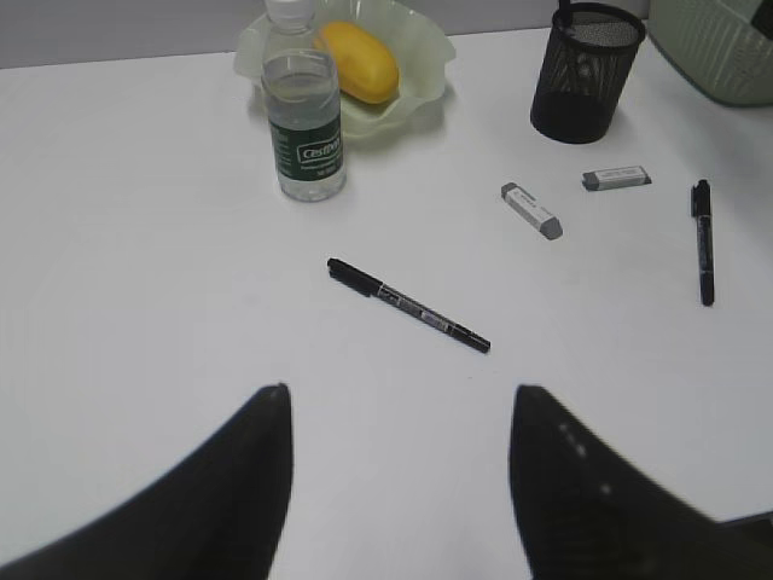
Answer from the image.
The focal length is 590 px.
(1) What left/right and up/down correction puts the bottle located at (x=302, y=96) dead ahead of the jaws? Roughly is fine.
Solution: Left: 67mm; up: 34mm
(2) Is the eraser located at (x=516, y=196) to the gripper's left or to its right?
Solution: Right
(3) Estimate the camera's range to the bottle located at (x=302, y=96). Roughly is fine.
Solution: About 439mm
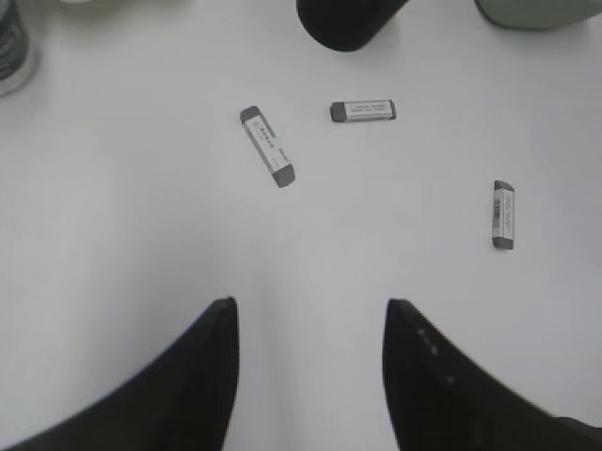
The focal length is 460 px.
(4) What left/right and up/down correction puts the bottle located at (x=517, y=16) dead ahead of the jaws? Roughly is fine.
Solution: Right: 204mm; up: 84mm
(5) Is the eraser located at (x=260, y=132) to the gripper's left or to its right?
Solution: Left
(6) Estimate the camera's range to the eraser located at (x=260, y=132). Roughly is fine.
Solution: About 349mm
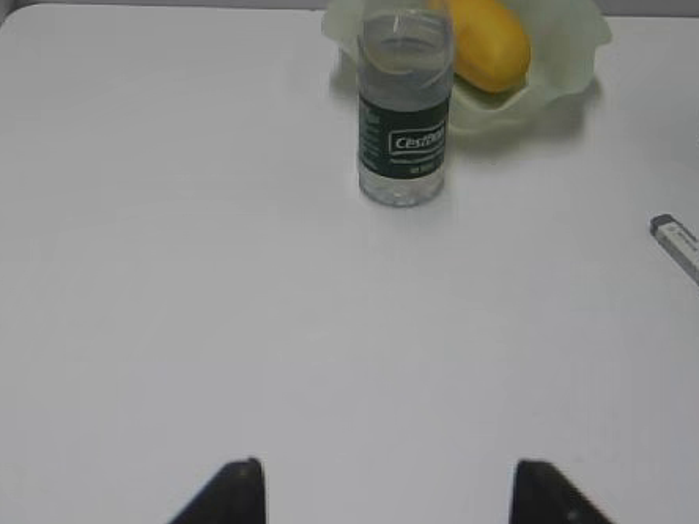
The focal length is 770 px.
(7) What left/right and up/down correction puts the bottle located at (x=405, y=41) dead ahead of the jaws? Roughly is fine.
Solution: Right: 16mm; up: 56mm
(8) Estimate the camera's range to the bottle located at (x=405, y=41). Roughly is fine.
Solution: About 442mm
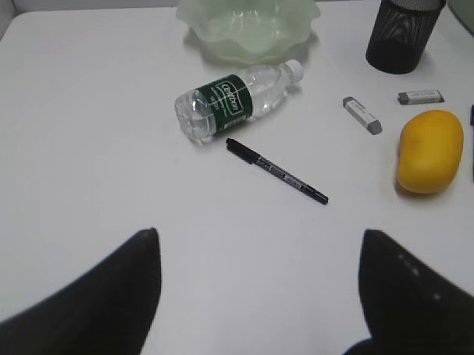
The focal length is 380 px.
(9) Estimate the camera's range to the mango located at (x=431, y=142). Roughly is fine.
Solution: About 405mm
